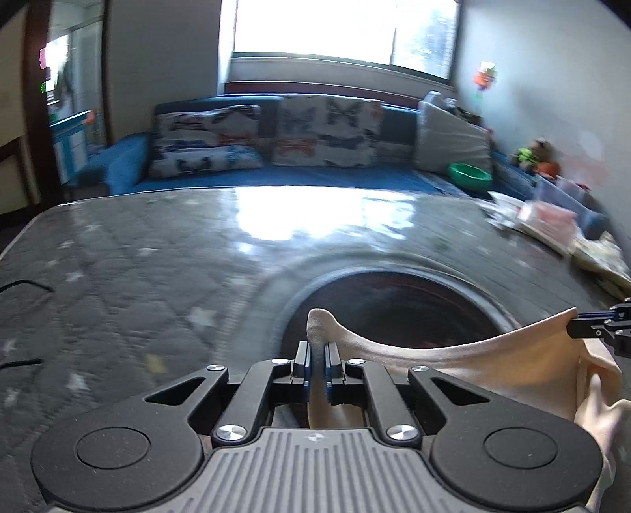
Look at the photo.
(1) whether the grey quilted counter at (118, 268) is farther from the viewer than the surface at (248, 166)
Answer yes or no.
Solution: no
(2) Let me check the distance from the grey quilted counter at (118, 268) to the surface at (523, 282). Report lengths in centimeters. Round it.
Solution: 51 cm
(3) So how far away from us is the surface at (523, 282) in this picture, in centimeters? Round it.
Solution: 33 cm
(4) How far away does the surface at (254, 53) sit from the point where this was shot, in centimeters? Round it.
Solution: 186 cm
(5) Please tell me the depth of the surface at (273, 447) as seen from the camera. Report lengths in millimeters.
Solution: 55 mm
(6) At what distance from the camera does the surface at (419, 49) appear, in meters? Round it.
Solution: 2.03 m
